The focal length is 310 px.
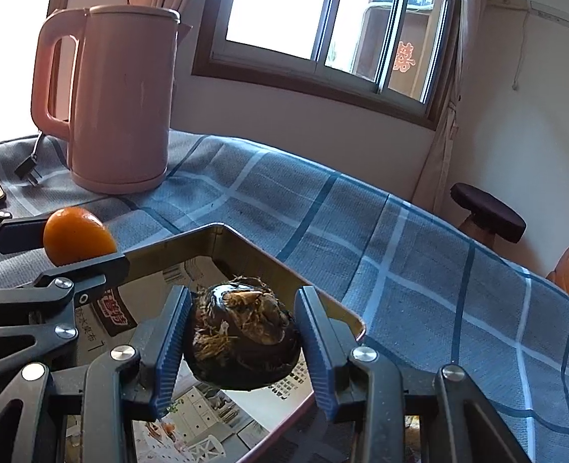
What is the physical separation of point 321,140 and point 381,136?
1.595 feet

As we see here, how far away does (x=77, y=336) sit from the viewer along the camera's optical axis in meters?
0.078

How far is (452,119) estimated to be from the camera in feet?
6.343

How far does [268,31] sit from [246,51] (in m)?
0.162

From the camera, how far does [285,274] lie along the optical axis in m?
0.227

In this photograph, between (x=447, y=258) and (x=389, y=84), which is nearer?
(x=447, y=258)

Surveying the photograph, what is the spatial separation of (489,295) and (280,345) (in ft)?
1.074

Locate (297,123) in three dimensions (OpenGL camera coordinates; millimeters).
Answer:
(69, 485, -1352)

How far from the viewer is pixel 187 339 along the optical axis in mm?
93

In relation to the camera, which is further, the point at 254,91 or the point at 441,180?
the point at 441,180

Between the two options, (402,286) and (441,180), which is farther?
(441,180)

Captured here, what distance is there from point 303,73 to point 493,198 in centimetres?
159.3

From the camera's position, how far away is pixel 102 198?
31.3 cm

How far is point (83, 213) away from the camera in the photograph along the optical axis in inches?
4.98

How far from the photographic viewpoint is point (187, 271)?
0.826ft

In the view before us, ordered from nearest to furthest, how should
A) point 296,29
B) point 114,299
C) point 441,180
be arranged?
1. point 114,299
2. point 296,29
3. point 441,180

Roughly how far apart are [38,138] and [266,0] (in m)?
1.122

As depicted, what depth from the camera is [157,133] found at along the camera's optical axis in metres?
0.342

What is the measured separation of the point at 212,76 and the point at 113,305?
103.8 centimetres

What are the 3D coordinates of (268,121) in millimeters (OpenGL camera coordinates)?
(-60, 464, -1259)

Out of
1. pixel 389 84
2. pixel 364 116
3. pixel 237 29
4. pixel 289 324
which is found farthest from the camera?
pixel 389 84

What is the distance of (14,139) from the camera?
307mm

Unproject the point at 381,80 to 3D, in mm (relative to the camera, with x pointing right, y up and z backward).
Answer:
(590, 857, -1585)
